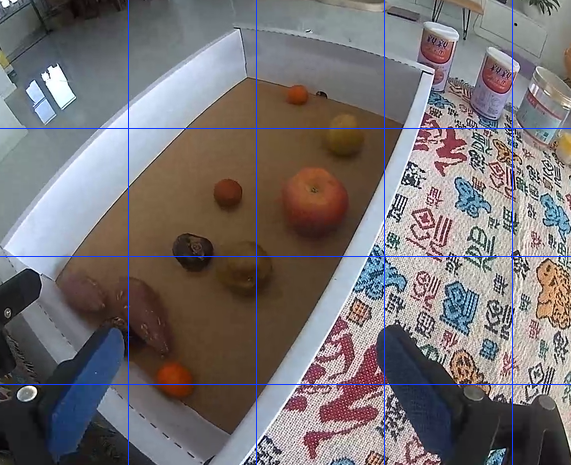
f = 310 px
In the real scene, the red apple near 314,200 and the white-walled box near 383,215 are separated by 84 mm, point to point.
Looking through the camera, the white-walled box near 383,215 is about 212 mm away.
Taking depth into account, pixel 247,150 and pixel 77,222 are 232 mm apart.
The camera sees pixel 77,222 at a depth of 300 mm.
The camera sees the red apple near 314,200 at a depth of 282 mm.
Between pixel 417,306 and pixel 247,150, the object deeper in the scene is pixel 247,150.
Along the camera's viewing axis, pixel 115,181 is 334 mm out.
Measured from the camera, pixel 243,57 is 447 mm away.
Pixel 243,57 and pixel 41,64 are 3387 mm apart.
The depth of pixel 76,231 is 303 mm.
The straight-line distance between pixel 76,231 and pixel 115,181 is 79 mm.
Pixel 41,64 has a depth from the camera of 2134 mm.
